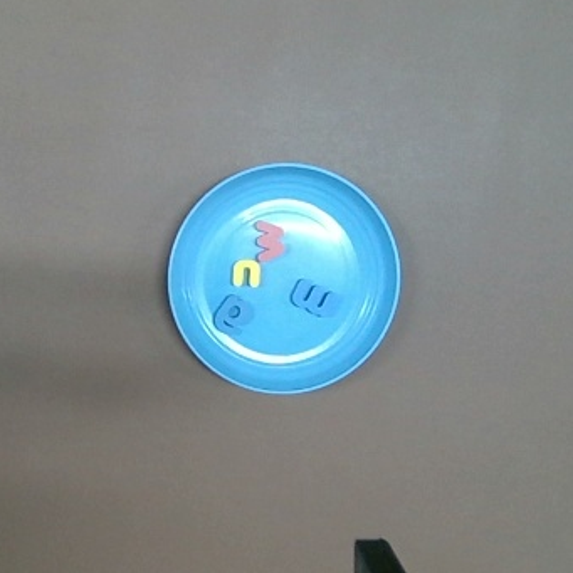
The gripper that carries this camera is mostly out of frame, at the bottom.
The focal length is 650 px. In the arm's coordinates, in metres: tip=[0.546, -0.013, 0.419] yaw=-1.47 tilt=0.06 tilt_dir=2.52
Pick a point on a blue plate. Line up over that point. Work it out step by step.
Blue plate: at (283, 259)
Where the gripper would land: (207, 307)
Gap right in the image ≈ 0.067 m
Gap up in the image ≈ 0.042 m
Image right, in the arm's axes = (cos(yaw), sin(yaw)) = (cos(-1.47), sin(-1.47)) = (0.101, -0.995)
Image up, in the arm's axes = (-sin(yaw), cos(yaw)) = (0.995, 0.101)
Move = gap right × image right + gap up × image up = 0.067 × (0.101, -0.995) + 0.042 × (0.995, 0.101) = (0.049, -0.062) m
Target = tip + move = (0.546, -0.013) + (0.049, -0.062) = (0.595, -0.075) m
Length of the move = √(0.049² + (-0.062)²) = 0.079 m
Lined up before the move (within 0.02 m)? 0.079 ≥ 0.02, so no
